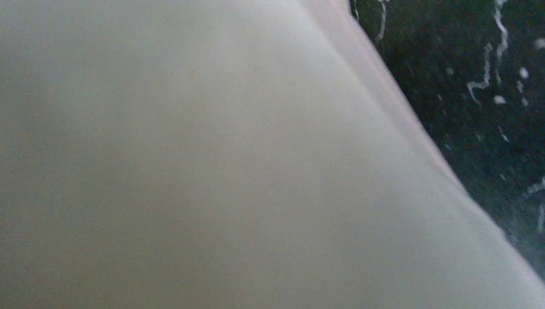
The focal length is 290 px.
Quick check: how far is point <264, 119> from point <457, 42>? Answer in m. No need to be exact. Tell me briefly.
0.07 meters
Distance of point <417, 198> from the lens? Answer in m. No need to be exact. Answer in a sentence.
Point <417, 198> sits about 0.10 meters away.
Estimate the camera's range to point <264, 119>. Answer in m. No need to be exact. Answer in a sentence.
It's about 0.12 meters away.
Please give distance of point <489, 54> from point <281, 203>. Answer in m. No need to be exact. Answer in a sentence.
They're about 0.08 meters apart.
For this image, determine the depth of point <536, 98>. Answer in m. No need to be exact. Answer in a sentence.
I'd say 0.07 meters.
